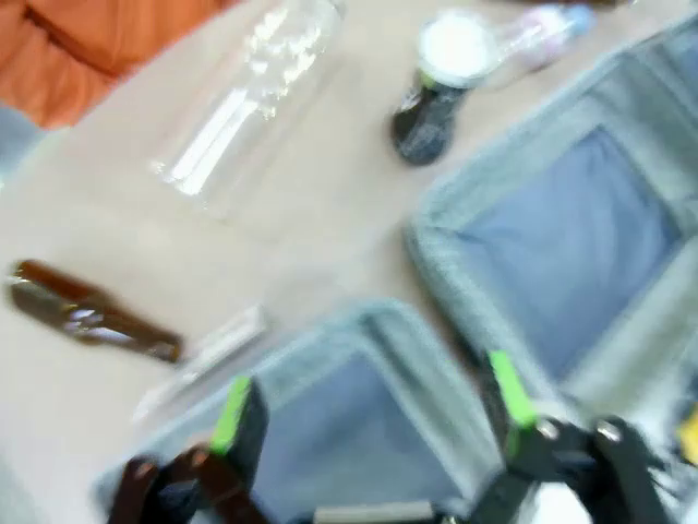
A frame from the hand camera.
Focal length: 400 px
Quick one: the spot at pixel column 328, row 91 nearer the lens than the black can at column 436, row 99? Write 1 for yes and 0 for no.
0
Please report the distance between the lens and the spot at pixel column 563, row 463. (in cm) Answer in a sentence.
The spot at pixel column 563, row 463 is at a depth of 8.3 centimeters.
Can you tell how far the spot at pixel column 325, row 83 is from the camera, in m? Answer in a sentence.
The z-distance from the camera to the spot at pixel column 325, row 83 is 0.351 meters.
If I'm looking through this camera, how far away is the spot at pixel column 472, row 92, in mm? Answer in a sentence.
The camera is separated from the spot at pixel column 472, row 92 by 354 millimeters.
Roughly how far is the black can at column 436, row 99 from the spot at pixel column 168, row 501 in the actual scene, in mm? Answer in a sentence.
In the real scene, the black can at column 436, row 99 and the spot at pixel column 168, row 501 are separated by 257 millimeters, point to point.
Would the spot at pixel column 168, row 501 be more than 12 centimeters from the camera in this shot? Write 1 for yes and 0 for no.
0
